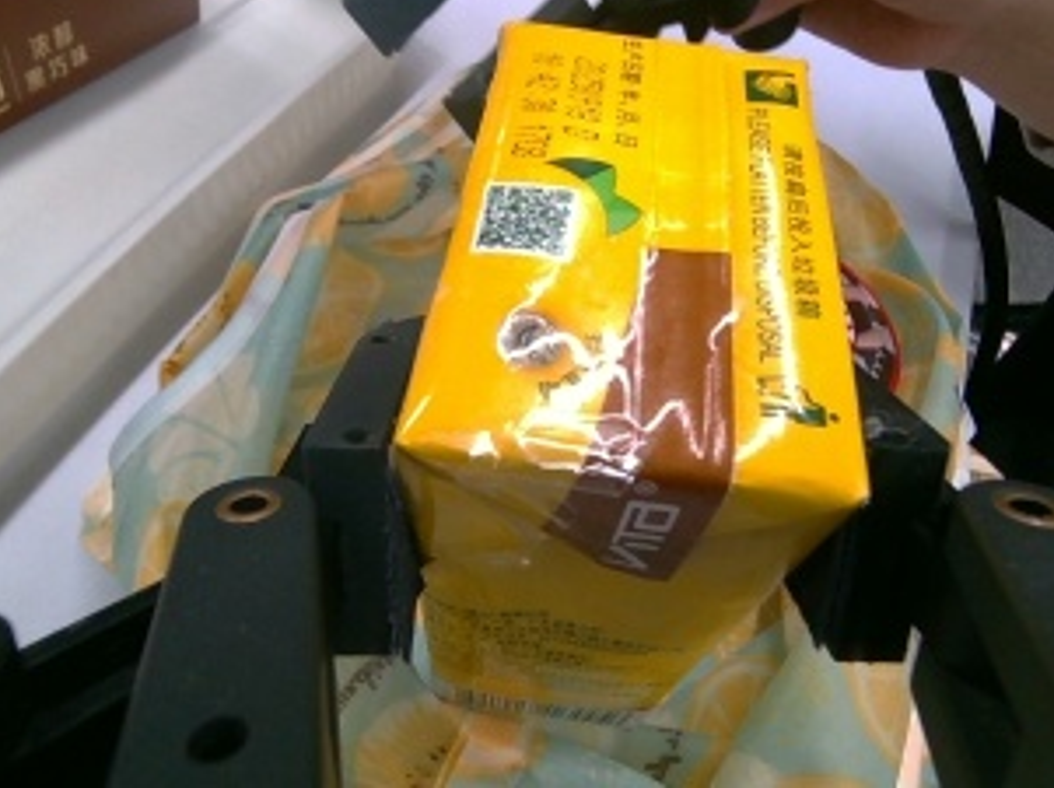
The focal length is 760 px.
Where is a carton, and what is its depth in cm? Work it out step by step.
Pixel: (628, 299)
Endpoints: (407, 393), (847, 330)
Span in pixels = √((847 - 407)² + (393 - 330)²) = 444 px
True span ≈ 4.6 cm
Depth = focal length · true span / span in pixels = 760 · 4.6 / 444 = 7.9 cm
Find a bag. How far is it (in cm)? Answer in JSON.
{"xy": [239, 351], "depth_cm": 17.3}
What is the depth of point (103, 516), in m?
0.195
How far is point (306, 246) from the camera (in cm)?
17.1
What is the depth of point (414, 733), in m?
0.146
